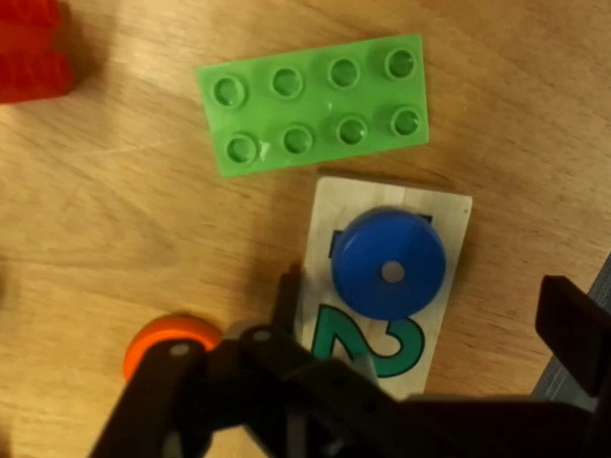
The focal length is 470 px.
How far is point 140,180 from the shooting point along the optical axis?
16.1 cm

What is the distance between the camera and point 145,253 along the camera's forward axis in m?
0.169

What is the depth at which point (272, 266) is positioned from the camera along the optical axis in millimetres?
173

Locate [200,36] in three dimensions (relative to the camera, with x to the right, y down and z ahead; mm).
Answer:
(-32, -59, 147)

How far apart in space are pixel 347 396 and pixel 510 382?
13.9 centimetres

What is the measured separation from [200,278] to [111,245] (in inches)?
1.27

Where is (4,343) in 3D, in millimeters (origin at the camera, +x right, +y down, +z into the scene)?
(-109, 42, 177)

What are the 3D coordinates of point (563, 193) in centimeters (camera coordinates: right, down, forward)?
(9.6, -1.3, 16.9)

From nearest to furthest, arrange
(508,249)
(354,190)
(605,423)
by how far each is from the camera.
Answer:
(605,423), (354,190), (508,249)

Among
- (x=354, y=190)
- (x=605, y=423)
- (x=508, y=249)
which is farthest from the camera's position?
(x=508, y=249)

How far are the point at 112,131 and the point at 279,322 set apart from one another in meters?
0.084

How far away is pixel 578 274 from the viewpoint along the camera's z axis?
18.0 cm

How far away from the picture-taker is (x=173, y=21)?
0.145m

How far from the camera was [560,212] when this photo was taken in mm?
171

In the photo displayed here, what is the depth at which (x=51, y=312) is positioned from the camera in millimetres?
174

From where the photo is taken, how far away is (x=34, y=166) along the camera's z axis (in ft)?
0.516

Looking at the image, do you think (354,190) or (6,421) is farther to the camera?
(6,421)

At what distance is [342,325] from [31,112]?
122 millimetres

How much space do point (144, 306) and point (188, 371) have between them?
8.0cm

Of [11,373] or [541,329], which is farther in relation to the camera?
[11,373]

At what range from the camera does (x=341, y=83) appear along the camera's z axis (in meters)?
0.133

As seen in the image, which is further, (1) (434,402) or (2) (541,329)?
(2) (541,329)
